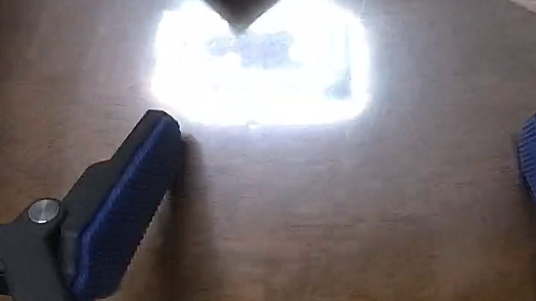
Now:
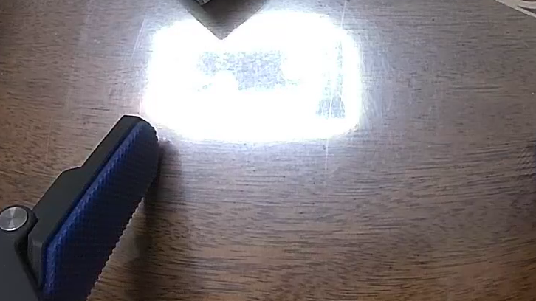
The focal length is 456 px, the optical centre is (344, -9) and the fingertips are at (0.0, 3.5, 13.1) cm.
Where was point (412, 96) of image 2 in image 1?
[426, 94]
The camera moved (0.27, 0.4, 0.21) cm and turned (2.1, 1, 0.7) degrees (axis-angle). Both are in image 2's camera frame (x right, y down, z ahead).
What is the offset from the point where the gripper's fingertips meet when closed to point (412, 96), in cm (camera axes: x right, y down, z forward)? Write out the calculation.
Match in image 1: (426, 94)
Lens distortion: small
Without the rotation = (426, 94) rotated by (-2.1, -1, -0.7) degrees = (420, 110)
Shift in y = 110 − 96 = 14 px
Pixels from centre = 110 − (-9) = 119 px
Depth = (focal length × move down − pixels from centre × move ahead) / shift = (456 × 0.4 − 119 × 0.21) / 14 = (182.4 − 24.99) / 14 = 157.41 / 14 = 11.2 cm
Right of the camera = (x − centre x) × depth / focal length = (412 − 344) × 11.2 / 456 = 1.7 cm
Down from the camera = (y − centre y) × depth / focal length = (96 − (-9)) × 11.2 / 456 = 2.6 cm
Offset = (right, down, depth) − fingertips = (1.7, 2.6, 11.2) − (0.0, 3.5, 13.1) = (1.7, -0.9, -1.9) cm
If I closed now, would that point be between the fingertips? maybe
